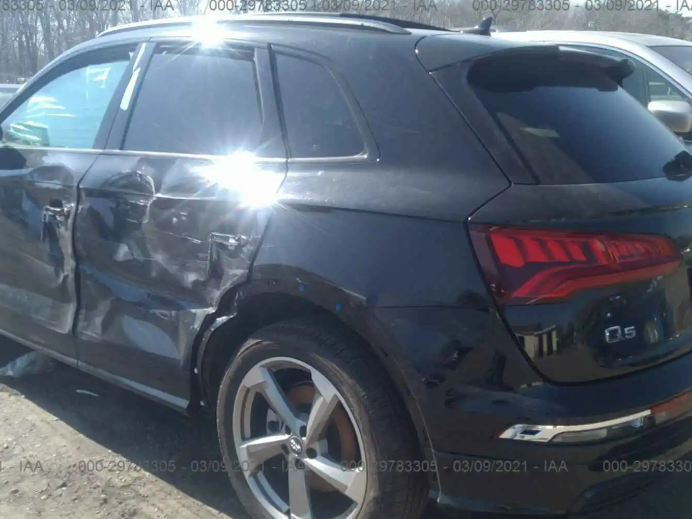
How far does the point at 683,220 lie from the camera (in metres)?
2.51

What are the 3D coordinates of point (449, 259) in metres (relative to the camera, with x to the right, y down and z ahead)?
(0.30, 0.00, 2.29)

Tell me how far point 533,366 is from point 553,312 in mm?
164

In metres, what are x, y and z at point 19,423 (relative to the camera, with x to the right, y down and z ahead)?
(-1.64, 0.83, 3.89)

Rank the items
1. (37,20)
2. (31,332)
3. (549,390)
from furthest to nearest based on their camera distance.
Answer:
1. (37,20)
2. (31,332)
3. (549,390)

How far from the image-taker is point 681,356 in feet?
8.23

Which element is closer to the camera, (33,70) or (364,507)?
(364,507)

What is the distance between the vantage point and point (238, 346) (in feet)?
9.82

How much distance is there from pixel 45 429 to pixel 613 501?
2.73 metres

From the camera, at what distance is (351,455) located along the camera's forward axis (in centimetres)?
259

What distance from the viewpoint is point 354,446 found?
2574 millimetres

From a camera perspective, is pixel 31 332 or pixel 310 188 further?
pixel 31 332

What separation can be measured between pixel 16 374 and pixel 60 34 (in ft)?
138

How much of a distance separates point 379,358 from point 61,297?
1.87 metres

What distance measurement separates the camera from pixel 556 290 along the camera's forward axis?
2200 mm

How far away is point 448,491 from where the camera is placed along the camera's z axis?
2394mm

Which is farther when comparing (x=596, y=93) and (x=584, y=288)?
(x=596, y=93)

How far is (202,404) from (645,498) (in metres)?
1.86

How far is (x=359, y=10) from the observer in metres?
23.9

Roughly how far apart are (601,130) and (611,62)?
0.56 meters

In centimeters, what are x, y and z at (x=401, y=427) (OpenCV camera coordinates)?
(17, 52, 243)

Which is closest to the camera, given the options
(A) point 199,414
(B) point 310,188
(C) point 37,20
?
(B) point 310,188

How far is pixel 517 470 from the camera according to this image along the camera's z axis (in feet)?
7.50
